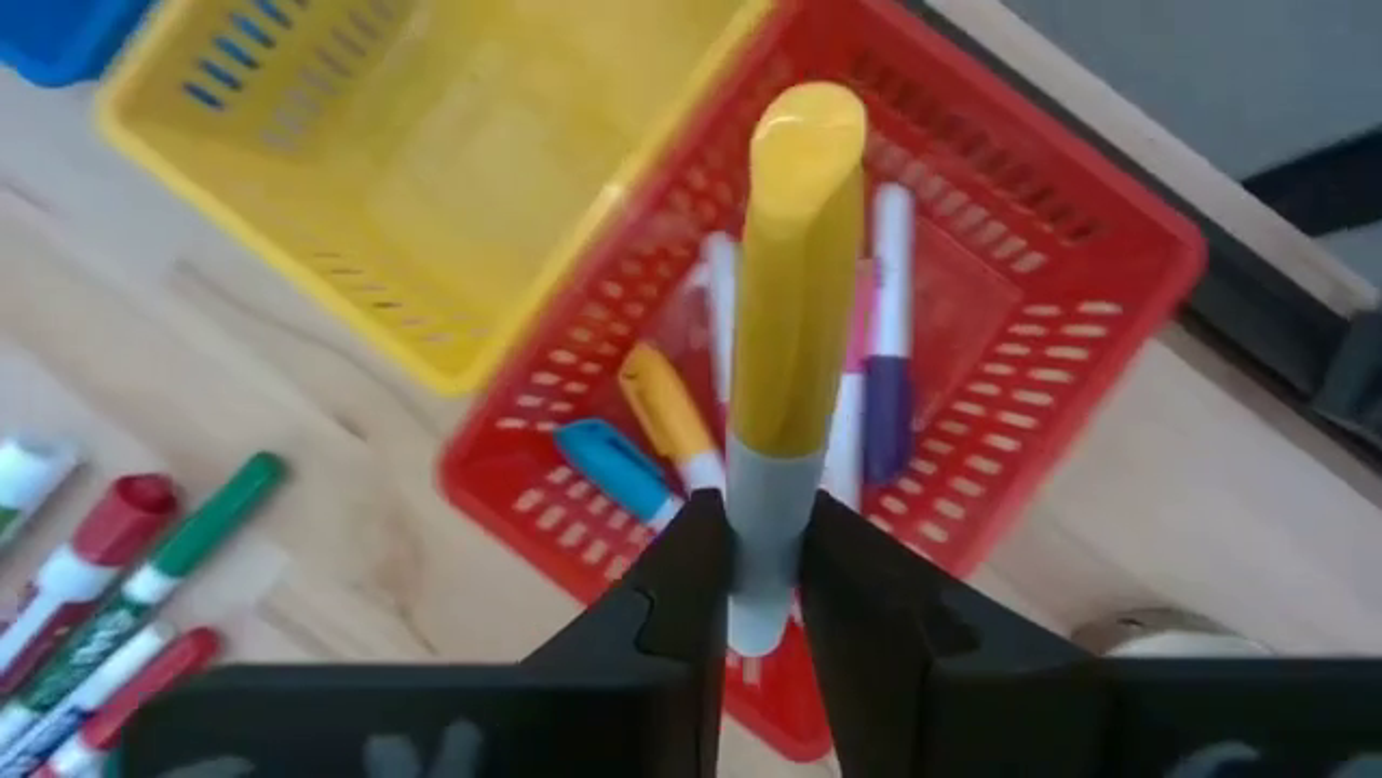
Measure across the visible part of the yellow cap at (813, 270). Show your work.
Actual size ≈ 1.1 cm
Opposite edges: (742, 265), (854, 274)
Size in pixels = sqrt((854 - 742)^2 + (274 - 265)^2) = 112 px
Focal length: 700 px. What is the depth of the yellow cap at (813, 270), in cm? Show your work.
Distance from the camera = focal length * actual size / size in pixels = 700 * 1.1 / 112 = 6.9 cm
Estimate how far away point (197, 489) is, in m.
0.220
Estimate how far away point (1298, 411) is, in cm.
21.3
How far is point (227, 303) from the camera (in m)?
0.220
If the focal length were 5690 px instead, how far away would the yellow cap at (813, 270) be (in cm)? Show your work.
Distance from the camera = focal length * actual size / size in pixels = 5690 * 1.1 / 112 = 55.9 cm
